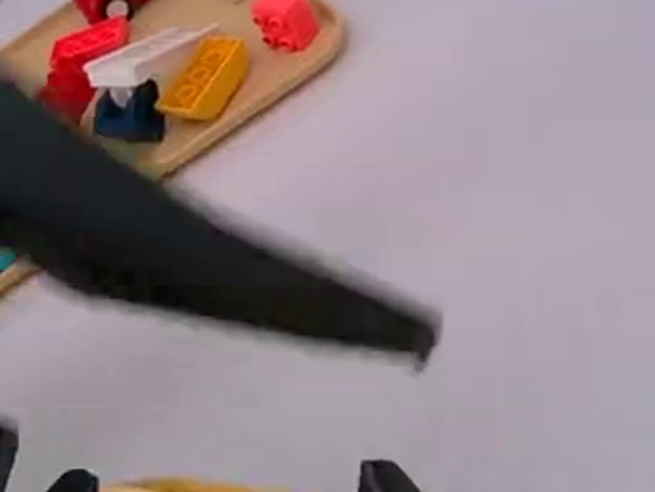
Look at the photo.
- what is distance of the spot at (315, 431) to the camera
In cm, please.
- Estimated at 32.6cm.
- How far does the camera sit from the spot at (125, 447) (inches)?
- About 13.9in.
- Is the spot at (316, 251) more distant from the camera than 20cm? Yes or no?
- Yes
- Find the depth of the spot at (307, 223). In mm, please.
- 398mm.
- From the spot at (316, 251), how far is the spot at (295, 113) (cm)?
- It's about 10.8cm.
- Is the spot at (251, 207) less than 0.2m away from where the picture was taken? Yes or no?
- No
